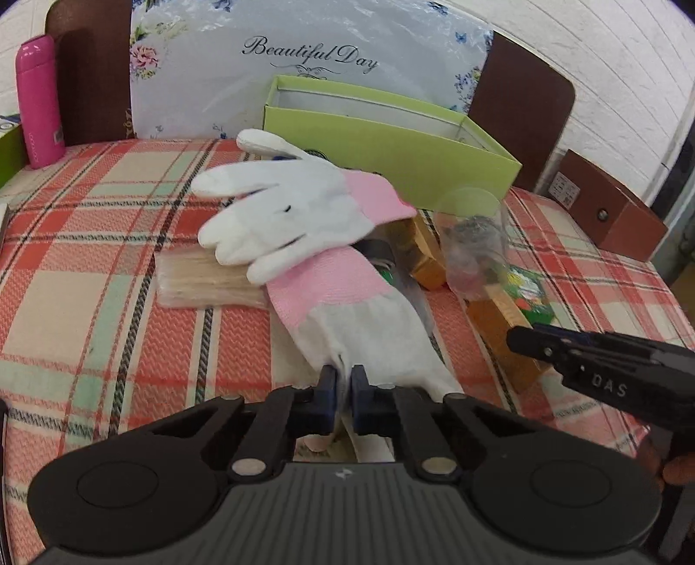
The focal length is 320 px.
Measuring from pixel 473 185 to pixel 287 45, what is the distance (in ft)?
0.938

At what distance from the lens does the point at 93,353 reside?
15.6 cm

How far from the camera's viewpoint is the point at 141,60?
0.272 meters

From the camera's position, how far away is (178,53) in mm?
283

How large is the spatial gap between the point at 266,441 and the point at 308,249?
0.148 meters

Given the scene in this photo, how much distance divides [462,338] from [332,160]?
0.196 metres

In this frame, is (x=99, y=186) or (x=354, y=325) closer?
(x=354, y=325)

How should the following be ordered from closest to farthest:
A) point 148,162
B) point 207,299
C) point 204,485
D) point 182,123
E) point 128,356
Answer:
point 204,485, point 128,356, point 207,299, point 148,162, point 182,123

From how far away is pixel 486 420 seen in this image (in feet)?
0.274

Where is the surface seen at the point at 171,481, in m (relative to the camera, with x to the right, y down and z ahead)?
(-0.033, 0.036, 0.048)

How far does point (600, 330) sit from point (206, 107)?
575 mm

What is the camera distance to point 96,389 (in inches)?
5.62

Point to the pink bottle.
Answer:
(39, 102)

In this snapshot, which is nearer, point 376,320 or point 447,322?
point 376,320

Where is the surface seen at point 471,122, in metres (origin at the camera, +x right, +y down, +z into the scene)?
(0.184, -0.245, 0.389)

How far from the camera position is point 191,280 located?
0.195 metres

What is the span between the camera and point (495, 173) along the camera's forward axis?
31.1cm

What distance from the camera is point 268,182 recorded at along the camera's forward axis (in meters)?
0.211
